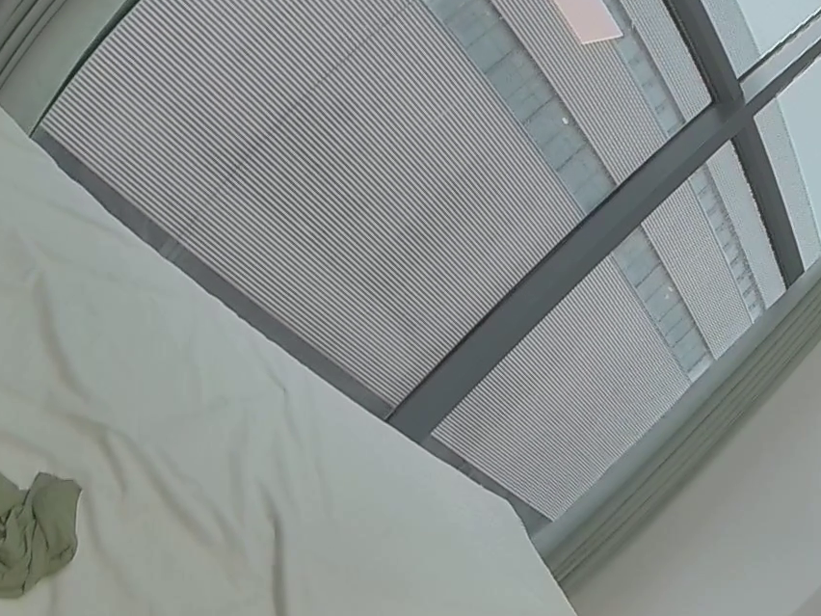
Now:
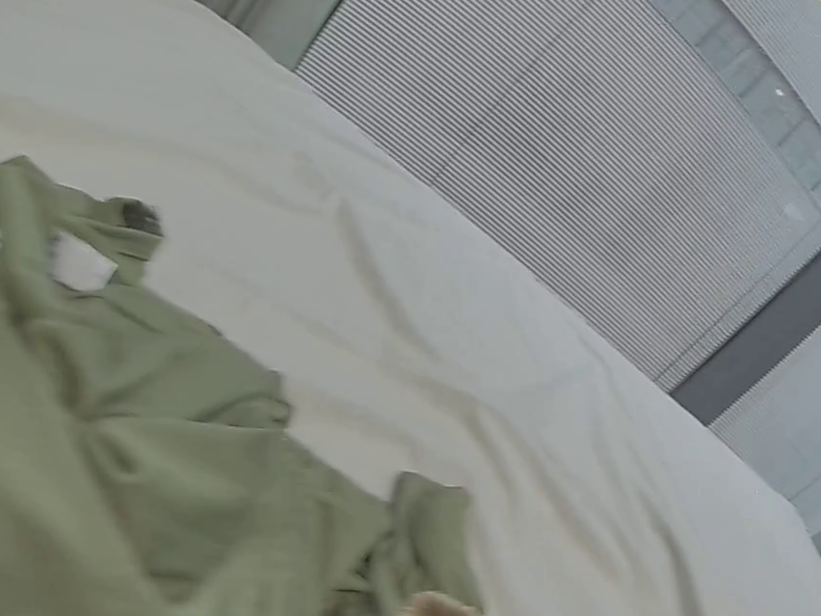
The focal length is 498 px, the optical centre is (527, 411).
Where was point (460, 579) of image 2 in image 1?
[59, 531]
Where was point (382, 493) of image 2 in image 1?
[24, 484]
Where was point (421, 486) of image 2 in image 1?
[47, 480]
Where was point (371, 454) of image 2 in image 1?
[23, 462]
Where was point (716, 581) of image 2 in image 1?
[334, 557]
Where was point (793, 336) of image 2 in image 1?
[496, 355]
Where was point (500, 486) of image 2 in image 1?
[116, 483]
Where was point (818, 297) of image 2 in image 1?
[517, 320]
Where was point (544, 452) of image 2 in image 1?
[167, 462]
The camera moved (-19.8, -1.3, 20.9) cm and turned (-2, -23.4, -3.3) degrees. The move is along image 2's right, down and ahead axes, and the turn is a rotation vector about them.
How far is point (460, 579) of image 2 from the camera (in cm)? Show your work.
Same point in image 1: (59, 531)
Lens distortion: too large to triangulate
Estimated depth: about 21.9 cm
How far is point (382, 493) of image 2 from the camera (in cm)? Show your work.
Same point in image 1: (24, 484)
Lens distortion: too large to triangulate
Estimated depth: about 24.1 cm
